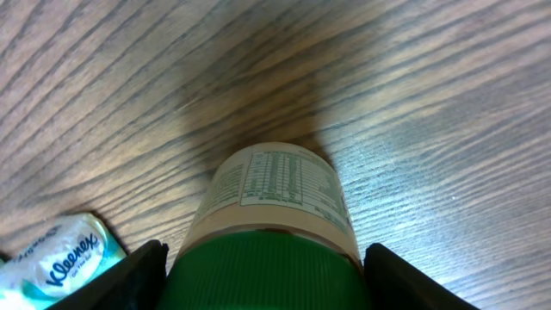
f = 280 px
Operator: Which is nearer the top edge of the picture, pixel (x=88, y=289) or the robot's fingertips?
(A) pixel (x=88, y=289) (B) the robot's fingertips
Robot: (B) the robot's fingertips
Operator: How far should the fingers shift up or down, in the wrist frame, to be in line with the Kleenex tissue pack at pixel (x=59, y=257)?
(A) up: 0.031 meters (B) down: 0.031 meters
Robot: (B) down: 0.031 meters
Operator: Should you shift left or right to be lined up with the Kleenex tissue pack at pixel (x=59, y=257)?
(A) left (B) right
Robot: (A) left
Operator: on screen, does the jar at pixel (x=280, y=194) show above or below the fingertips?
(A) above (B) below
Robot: (A) above
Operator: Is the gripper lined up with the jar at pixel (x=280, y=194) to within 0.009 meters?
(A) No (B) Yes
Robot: (A) No
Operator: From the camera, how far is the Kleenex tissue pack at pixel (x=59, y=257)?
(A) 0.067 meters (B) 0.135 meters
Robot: (B) 0.135 meters
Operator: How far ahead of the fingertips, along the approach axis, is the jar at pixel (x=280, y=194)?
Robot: 0.006 meters
